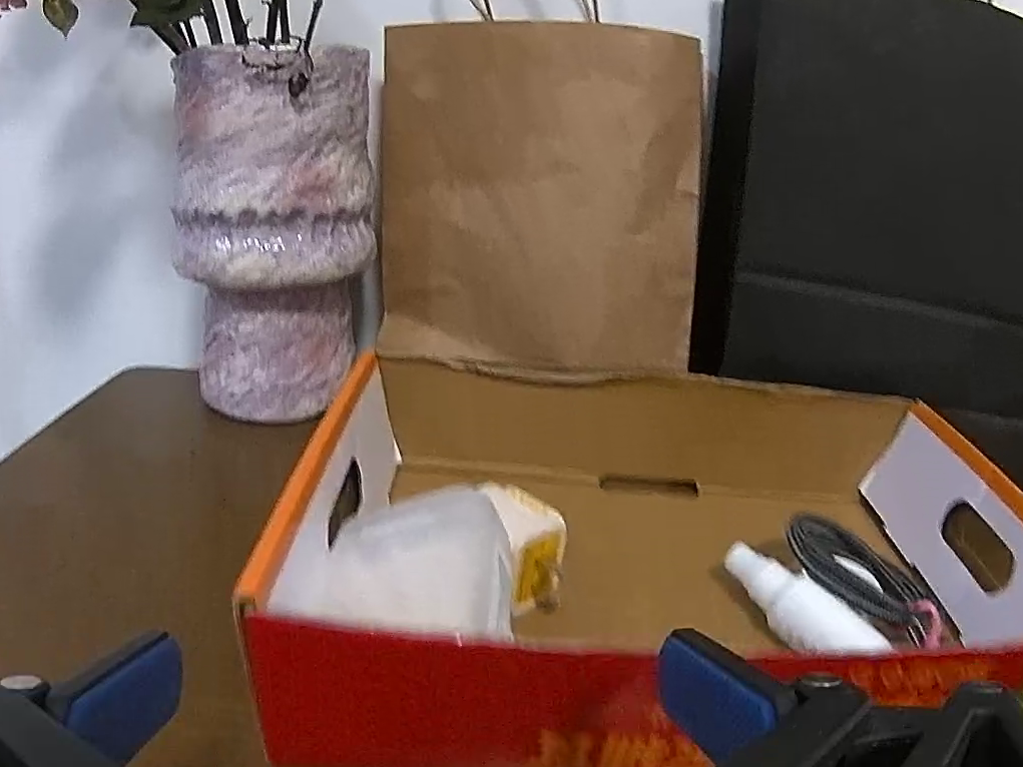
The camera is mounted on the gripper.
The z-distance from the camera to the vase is 392 millimetres.
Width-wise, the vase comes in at 124 millimetres.
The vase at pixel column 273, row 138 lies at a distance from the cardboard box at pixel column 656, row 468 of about 289 millimetres.
